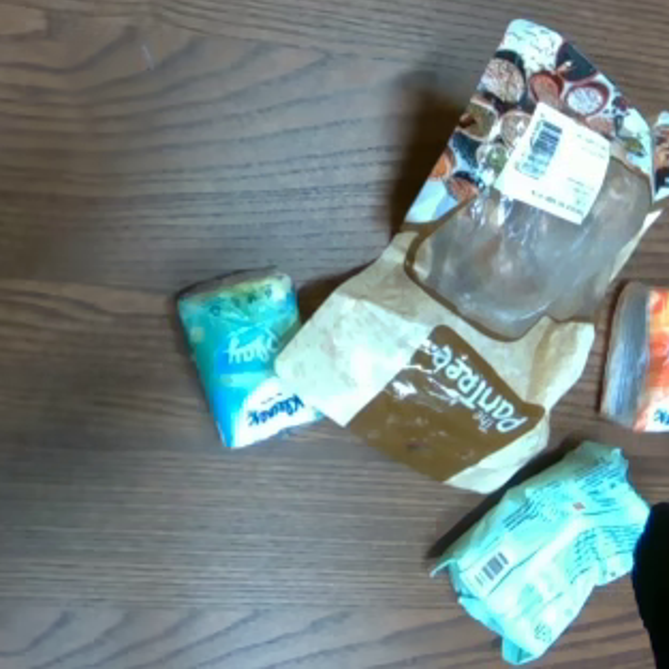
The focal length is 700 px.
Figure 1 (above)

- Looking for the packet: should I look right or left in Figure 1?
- right
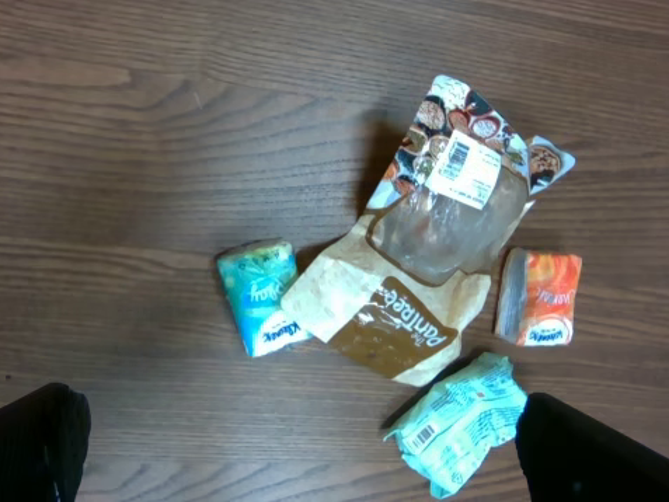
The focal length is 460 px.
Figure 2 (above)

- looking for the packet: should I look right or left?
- right
